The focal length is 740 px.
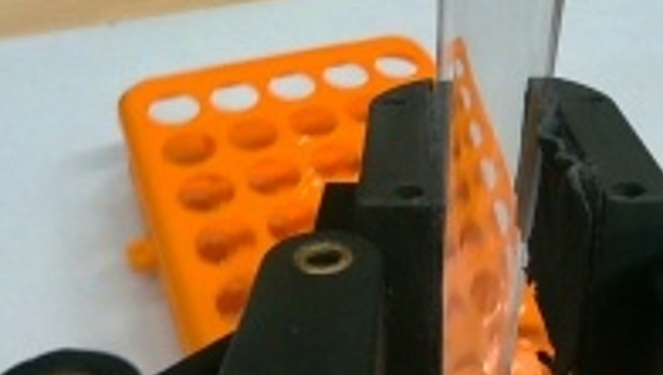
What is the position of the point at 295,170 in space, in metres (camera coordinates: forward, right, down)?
(0.255, -0.011, -0.006)

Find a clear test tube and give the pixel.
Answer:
(505, 99)

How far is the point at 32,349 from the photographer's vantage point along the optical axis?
0.259 metres

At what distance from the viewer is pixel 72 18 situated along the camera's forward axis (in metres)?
0.426

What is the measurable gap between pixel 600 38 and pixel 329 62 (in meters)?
0.192

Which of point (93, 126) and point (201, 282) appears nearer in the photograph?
point (201, 282)

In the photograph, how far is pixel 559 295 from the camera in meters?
0.083

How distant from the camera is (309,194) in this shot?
0.246 m

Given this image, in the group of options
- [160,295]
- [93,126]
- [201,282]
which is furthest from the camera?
[93,126]

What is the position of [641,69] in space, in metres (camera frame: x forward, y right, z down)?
(0.385, 0.171, -0.065)

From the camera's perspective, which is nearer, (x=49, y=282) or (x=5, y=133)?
(x=49, y=282)

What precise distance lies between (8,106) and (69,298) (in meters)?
0.115

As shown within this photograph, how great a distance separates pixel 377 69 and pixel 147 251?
0.366 ft

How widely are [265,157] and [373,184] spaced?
17.8 centimetres

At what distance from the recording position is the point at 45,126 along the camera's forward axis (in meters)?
0.334

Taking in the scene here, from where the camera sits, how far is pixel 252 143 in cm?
27.2

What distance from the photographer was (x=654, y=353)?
0.256ft

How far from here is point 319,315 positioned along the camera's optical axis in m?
0.066
